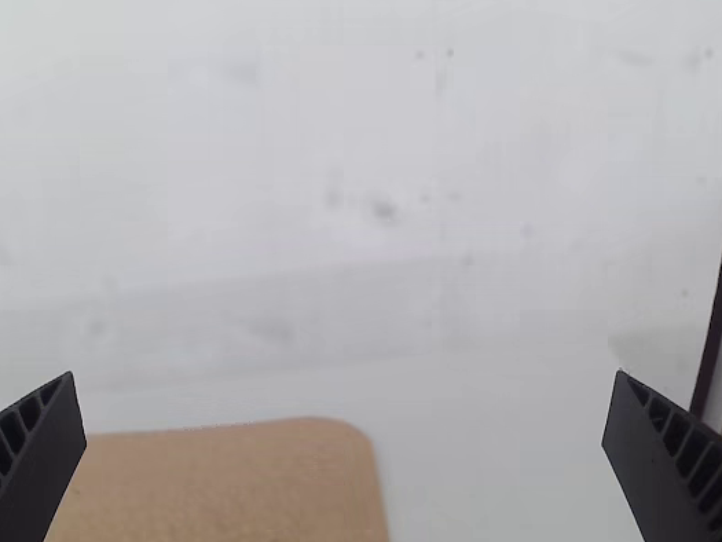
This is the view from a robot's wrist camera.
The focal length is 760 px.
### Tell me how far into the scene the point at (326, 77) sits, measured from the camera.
~68.1 cm

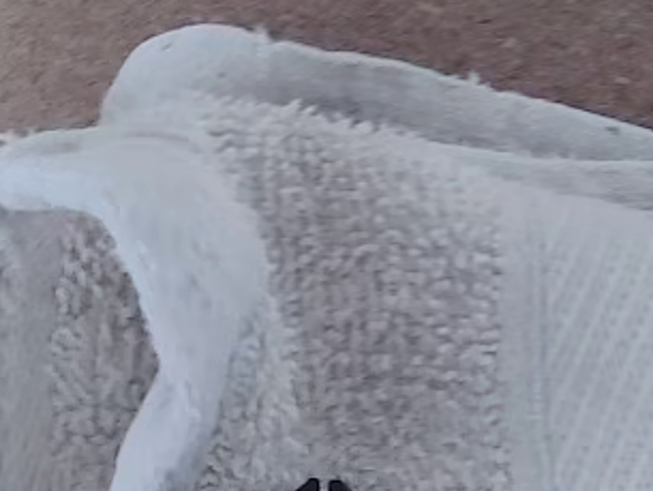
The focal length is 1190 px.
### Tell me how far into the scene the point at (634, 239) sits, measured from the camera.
~16.3 cm

